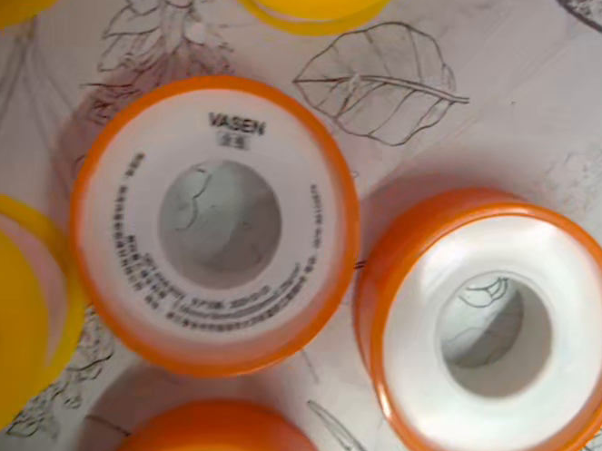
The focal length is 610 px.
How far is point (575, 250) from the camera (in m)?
0.160
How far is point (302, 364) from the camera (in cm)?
18.0
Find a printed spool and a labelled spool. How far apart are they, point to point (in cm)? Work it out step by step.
Printed spool: pixel (212, 201), depth ≈ 17.4 cm
Labelled spool: pixel (497, 391), depth ≈ 16.7 cm
Gap in the image plane ≈ 9.3 cm
Depth gap = 17.4 − 16.7 = 0.7 cm
Straight-line distance = √(gap in the image plane² + depth gap²) = √(9.3² + 0.7²) = 9.3 cm
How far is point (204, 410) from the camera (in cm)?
17.1
